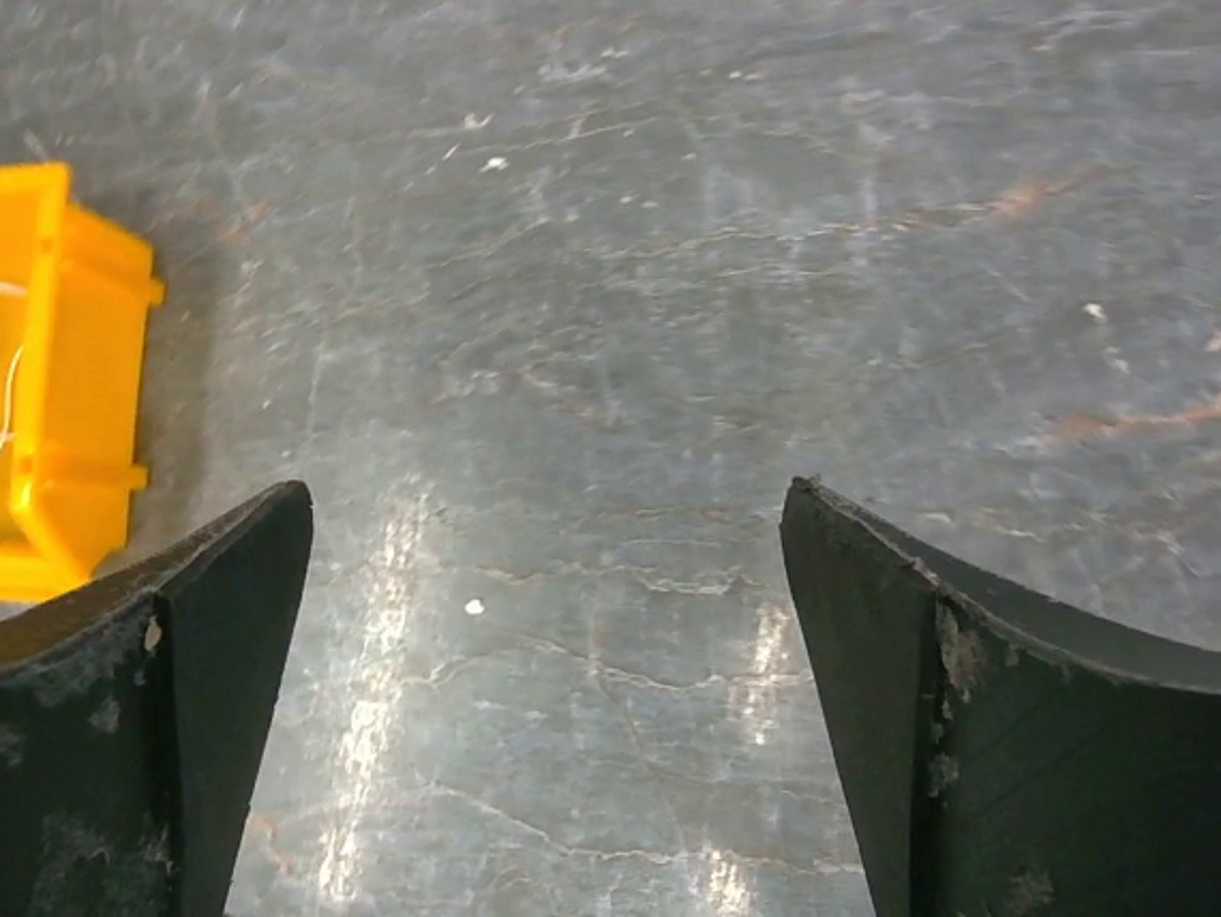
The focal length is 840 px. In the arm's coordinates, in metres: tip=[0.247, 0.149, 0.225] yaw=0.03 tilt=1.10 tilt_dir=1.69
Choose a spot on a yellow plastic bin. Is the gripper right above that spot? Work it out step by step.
Yellow plastic bin: pixel (71, 515)
Spot straight below the gripper: (629, 548)
Error right in the picture ≈ -0.222 m
Error up in the picture ≈ 0.014 m
Picture right, in the arm's axes = (cos(yaw), sin(yaw)) = (cos(0.03), sin(0.03)) = (1.000, 0.030)
Picture up, in the arm's axes = (-sin(yaw), cos(yaw)) = (-0.030, 1.000)
Move = error right × picture right + error up × picture up = -0.222 × (1.000, 0.030) + 0.014 × (-0.030, 1.000) = (-0.222, 0.007) m
Target = tip + move = (0.247, 0.149) + (-0.222, 0.007) = (0.025, 0.156) m
Length of the move = √((-0.222)² + 0.007²) = 0.222 m
Lined up (within 0.02 m)? 0.222 ≥ 0.02, so no
